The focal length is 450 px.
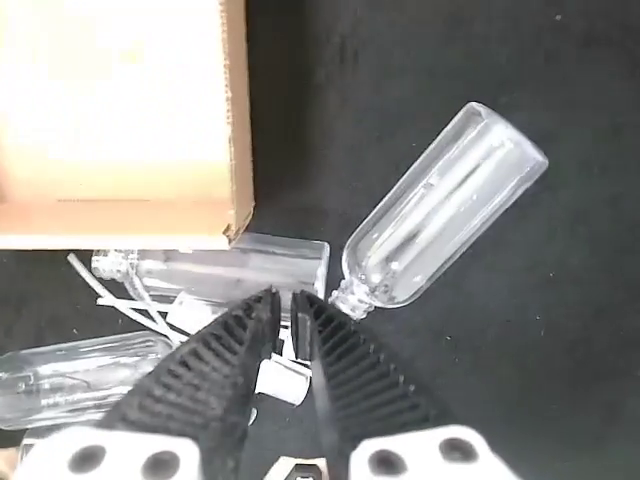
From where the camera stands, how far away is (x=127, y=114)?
21.9cm

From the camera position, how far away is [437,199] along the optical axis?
0.205 meters

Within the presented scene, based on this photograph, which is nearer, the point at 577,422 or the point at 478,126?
the point at 478,126

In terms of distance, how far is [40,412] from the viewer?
0.908 ft

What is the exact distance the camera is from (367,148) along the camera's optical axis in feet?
0.711

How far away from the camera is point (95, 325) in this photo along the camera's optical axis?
0.262 meters

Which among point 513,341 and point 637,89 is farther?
point 513,341

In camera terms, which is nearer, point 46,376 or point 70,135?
point 70,135

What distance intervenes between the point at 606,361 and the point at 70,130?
12.03 inches

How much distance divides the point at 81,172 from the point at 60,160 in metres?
0.012

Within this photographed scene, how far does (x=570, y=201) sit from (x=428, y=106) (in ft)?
0.274

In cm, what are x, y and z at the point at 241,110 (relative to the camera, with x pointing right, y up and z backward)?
(-3.2, 5.4, -19.7)

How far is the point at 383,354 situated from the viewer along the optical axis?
104mm

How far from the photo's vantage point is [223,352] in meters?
0.103

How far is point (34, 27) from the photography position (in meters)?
0.208

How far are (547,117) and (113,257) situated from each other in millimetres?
224

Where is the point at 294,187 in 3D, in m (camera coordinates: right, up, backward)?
(-0.010, 0.023, -0.226)

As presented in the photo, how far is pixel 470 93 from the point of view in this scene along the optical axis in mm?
205

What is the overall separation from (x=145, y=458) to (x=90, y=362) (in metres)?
0.221

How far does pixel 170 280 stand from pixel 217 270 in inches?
1.07

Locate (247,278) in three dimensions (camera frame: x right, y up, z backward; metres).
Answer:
(-0.035, -0.023, -0.235)
